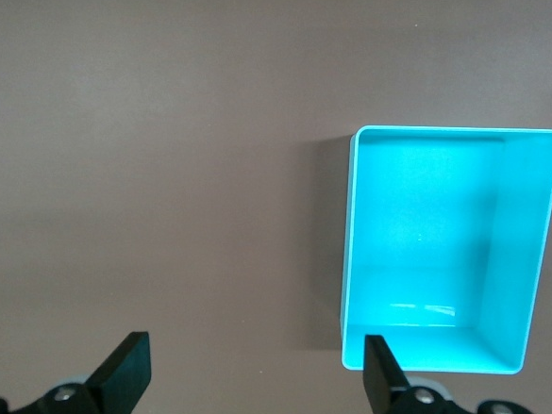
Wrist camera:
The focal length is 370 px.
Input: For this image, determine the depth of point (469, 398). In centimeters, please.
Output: It's about 59.5 cm away.
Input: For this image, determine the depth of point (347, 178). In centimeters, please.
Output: It's about 53.4 cm away.
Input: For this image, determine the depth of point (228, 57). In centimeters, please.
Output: It's about 50.9 cm away.
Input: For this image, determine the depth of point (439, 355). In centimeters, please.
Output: It's about 50.2 cm away.
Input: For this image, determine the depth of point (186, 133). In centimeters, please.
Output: It's about 53.2 cm away.
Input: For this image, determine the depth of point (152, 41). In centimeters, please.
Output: It's about 50.9 cm away.
